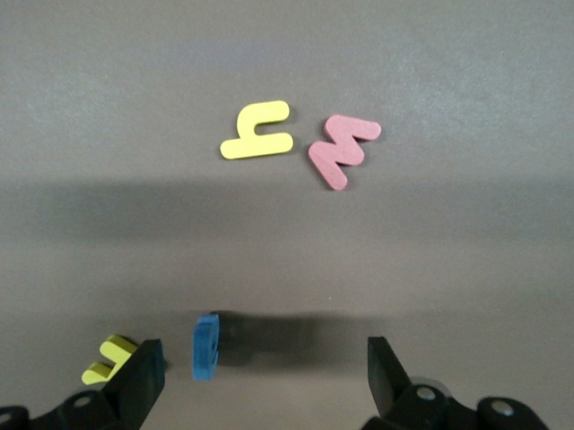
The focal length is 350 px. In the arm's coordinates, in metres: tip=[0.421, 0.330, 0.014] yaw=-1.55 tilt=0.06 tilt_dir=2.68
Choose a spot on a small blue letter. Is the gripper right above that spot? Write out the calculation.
Small blue letter: pixel (204, 346)
Where the gripper would land: (269, 322)
Offset right in the picture ≈ -0.028 m
Offset up in the picture ≈ -0.002 m
Picture right, in the arm's axes = (cos(yaw), sin(yaw)) = (cos(-1.55), sin(-1.55)) = (0.021, -1.000)
Picture up, in the arm's axes = (-sin(yaw), cos(yaw)) = (1.000, 0.021)
Move = offset right × picture right + offset up × picture up = -0.028 × (0.021, -1.000) + (-0.002) × (1.000, 0.021) = (-0.003, 0.028) m
New position = tip + move = (0.421, 0.330) + (-0.003, 0.028) = (0.418, 0.358) m
Distance to move = √((-0.003)² + 0.028²) = 0.028 m
Lined up (within 0.02 m)? 0.028 ≥ 0.02, so no
